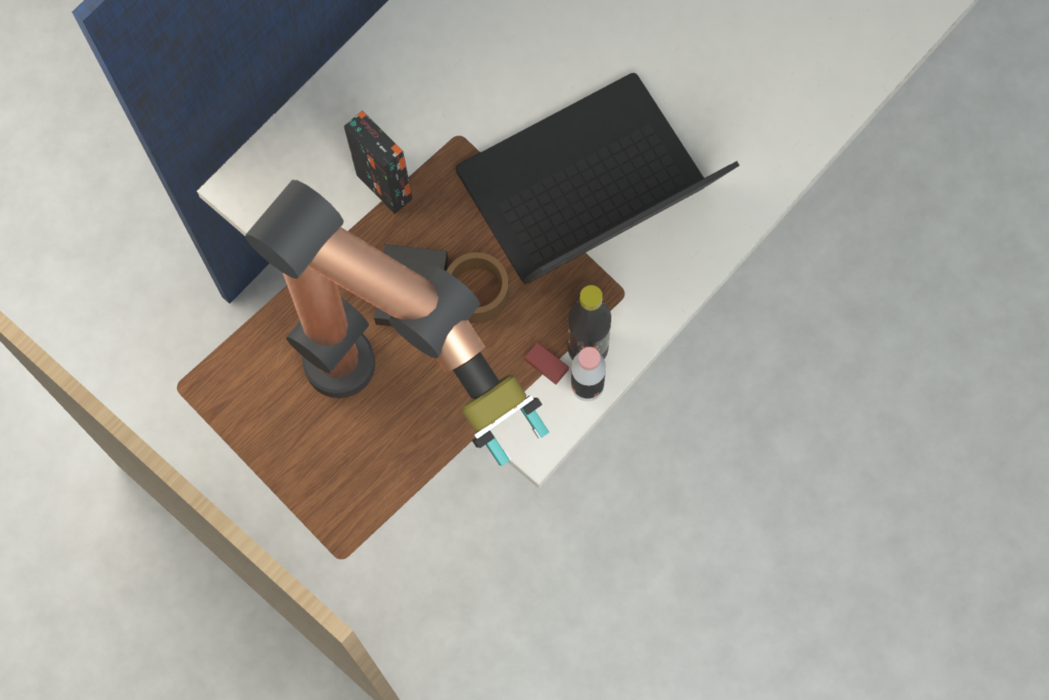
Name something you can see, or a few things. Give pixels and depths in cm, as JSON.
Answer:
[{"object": "box", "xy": [379, 161], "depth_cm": 259.0}, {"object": "bottle", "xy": [588, 375], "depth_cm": 256.4}]

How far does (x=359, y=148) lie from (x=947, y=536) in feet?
4.339

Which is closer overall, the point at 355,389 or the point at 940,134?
the point at 355,389

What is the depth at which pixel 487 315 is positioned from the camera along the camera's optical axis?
2.682 metres

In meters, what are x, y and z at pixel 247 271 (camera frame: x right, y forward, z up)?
(-0.507, 3.373, 0.143)

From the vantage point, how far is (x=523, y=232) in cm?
273.4

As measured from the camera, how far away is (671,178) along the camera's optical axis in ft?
9.047

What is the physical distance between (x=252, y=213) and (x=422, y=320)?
603 millimetres

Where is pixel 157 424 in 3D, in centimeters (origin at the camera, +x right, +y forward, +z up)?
(-66.5, 334.6, -13.4)

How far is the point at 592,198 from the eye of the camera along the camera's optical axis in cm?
274.8

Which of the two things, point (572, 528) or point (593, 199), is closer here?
point (593, 199)

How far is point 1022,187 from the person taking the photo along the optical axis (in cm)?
345.9

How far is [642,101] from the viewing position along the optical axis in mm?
2795

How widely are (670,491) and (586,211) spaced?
0.737 metres

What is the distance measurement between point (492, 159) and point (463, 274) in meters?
0.183

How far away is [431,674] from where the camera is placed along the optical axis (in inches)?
126.21

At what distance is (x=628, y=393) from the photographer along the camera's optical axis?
3.351 metres

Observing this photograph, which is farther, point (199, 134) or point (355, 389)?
point (199, 134)
